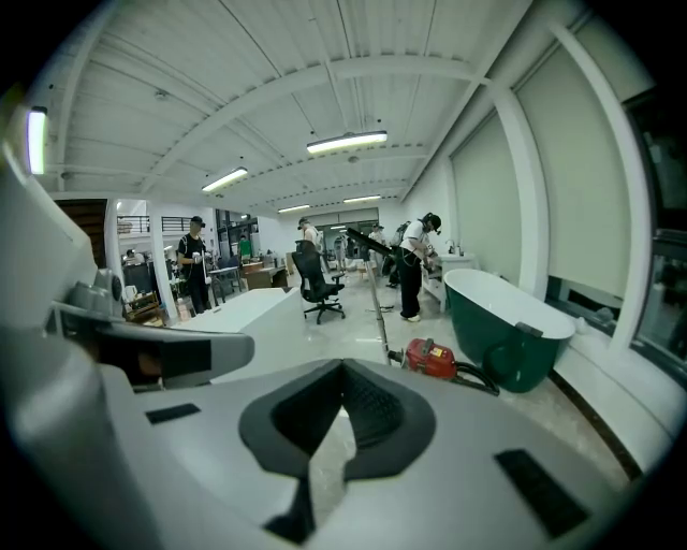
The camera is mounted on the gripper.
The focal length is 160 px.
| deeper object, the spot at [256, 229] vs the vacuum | spot at [256, 229] |
